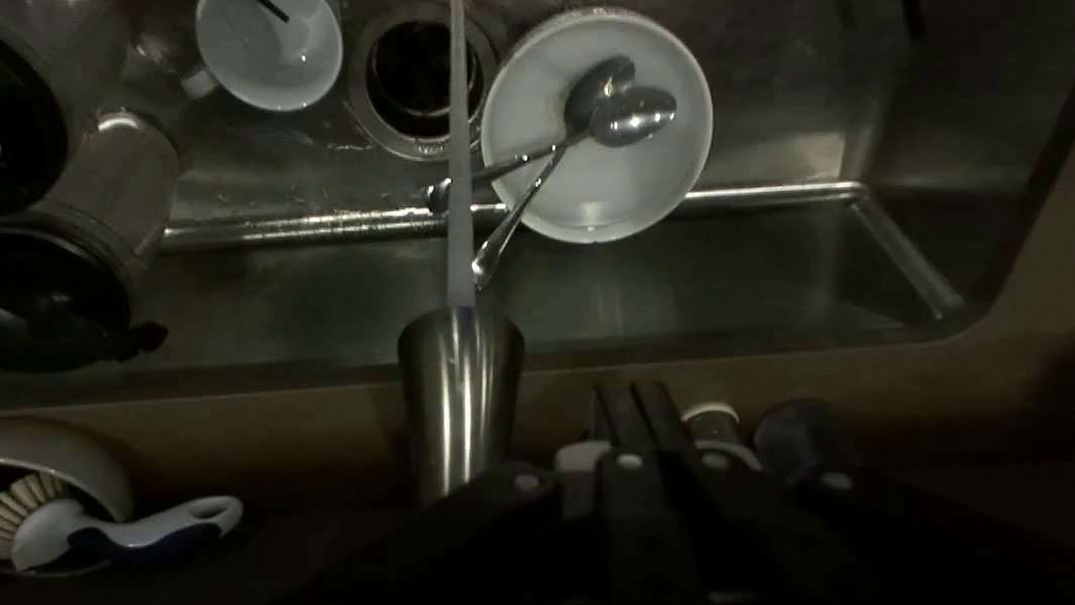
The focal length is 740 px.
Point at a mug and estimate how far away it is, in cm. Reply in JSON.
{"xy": [270, 53], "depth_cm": 52.4}
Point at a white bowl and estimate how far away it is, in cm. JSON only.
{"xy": [614, 187], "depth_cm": 59.7}
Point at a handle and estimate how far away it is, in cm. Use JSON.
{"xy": [171, 535], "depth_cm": 50.9}
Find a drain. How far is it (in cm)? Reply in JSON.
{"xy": [400, 68], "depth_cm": 57.3}
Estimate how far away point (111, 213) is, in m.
0.488
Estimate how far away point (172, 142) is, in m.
0.599
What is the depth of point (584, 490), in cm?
12.6
